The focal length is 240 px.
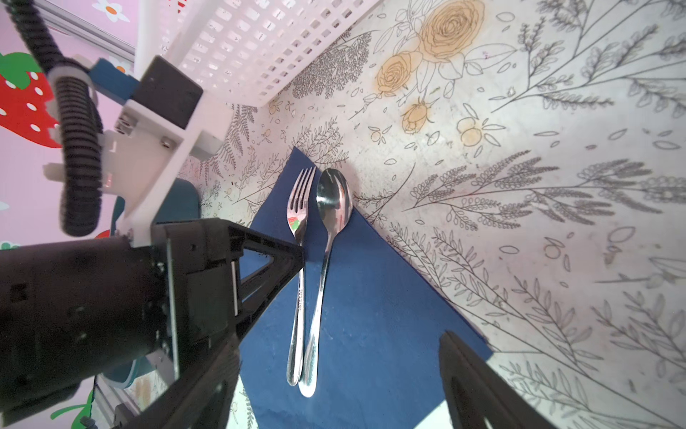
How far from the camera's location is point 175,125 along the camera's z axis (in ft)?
0.417

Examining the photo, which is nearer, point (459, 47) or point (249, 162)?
point (459, 47)

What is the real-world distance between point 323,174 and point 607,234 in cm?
15.7

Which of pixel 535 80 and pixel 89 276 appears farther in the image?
pixel 535 80

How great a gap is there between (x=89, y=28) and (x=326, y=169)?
80.6 centimetres

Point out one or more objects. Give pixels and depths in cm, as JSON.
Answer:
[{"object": "spoon", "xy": [332, 200], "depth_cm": 18.1}, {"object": "fork", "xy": [298, 296], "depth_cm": 20.0}, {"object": "white perforated basket", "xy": [260, 48], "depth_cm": 18.7}]

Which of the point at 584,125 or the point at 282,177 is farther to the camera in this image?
the point at 282,177

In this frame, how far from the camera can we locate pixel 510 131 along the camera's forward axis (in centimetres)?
12.8

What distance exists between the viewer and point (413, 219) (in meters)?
0.155

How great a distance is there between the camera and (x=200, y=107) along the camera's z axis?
0.451 ft

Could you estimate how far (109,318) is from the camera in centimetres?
9.5

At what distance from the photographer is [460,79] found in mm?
147

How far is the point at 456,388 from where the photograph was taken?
8.3 centimetres

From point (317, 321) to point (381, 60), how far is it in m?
0.195

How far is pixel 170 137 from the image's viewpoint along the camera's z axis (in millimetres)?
128

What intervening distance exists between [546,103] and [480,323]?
0.110 metres

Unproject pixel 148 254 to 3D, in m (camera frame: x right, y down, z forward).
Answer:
(-0.089, 0.019, 0.111)

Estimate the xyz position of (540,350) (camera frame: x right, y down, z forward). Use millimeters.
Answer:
(93, 61, 111)
